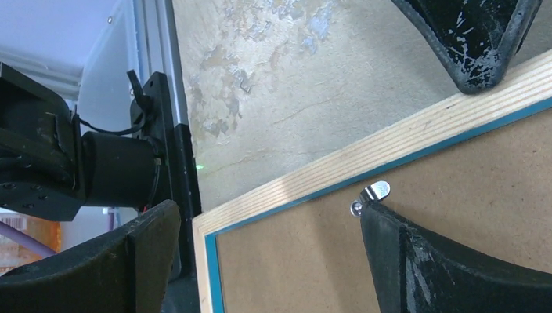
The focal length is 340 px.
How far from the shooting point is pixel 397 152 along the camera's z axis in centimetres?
14.9

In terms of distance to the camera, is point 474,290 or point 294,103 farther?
point 294,103

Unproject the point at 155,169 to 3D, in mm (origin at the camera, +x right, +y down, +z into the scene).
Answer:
(-105, 12, 295)

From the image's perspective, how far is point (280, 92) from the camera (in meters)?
0.221

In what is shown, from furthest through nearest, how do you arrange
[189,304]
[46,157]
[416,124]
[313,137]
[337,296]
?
1. [189,304]
2. [46,157]
3. [313,137]
4. [337,296]
5. [416,124]

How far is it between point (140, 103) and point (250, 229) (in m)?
0.179

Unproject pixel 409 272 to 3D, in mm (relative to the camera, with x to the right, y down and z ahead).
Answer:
(39, 34, 97)

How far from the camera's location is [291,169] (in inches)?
8.05

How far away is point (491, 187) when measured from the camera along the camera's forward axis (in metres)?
0.122

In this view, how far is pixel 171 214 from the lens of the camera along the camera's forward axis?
13.5cm

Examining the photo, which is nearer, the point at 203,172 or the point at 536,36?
the point at 536,36

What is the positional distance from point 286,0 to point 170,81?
15.5cm

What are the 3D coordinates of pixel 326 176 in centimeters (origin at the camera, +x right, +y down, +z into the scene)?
(2.6, 1.0, 17.7)

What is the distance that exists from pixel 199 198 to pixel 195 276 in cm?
6.2

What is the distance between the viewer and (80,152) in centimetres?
26.0

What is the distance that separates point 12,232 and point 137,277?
0.174 m

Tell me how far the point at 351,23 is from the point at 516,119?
0.327 feet

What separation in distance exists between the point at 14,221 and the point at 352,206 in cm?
55.6

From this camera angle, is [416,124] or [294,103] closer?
[416,124]

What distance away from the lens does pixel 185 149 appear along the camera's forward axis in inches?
11.76

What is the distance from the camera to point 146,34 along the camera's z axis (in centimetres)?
39.6

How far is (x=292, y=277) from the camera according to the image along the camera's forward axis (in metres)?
0.194

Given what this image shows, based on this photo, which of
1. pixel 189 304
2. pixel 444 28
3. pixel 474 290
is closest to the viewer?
pixel 474 290
